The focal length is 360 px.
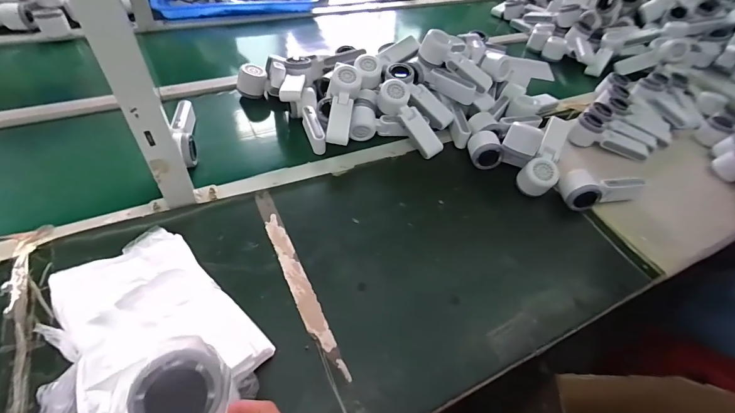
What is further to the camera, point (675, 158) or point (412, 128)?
point (675, 158)

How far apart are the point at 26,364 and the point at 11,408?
43 mm

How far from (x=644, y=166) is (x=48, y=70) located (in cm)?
145.8

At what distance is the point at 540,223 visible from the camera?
650 millimetres

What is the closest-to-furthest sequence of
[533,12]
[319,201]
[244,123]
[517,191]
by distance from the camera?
1. [319,201]
2. [517,191]
3. [244,123]
4. [533,12]

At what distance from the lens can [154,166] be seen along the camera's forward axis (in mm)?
487

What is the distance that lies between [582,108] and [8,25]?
1.377m

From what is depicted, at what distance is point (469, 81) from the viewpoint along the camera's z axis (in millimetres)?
731

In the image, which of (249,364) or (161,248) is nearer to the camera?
(249,364)

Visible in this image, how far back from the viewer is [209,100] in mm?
794

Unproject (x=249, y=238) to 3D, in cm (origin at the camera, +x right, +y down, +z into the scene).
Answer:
(-17.5, 4.8, 53.9)

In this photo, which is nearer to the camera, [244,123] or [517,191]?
[517,191]

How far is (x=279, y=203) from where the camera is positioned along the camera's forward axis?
0.593 metres

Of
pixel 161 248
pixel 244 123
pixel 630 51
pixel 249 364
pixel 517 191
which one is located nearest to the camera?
pixel 249 364

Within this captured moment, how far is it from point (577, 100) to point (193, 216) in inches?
34.99

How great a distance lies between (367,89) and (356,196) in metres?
0.245

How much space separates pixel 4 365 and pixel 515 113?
89.5 centimetres

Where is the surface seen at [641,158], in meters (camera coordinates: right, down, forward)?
(0.577, -0.101, 0.764)

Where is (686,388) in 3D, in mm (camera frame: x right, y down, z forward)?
(527, 301, 599)

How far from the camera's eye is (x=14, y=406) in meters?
0.375

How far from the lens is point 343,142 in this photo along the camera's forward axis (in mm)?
655

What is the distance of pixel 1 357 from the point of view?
1.338 feet

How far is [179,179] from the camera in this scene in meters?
0.525
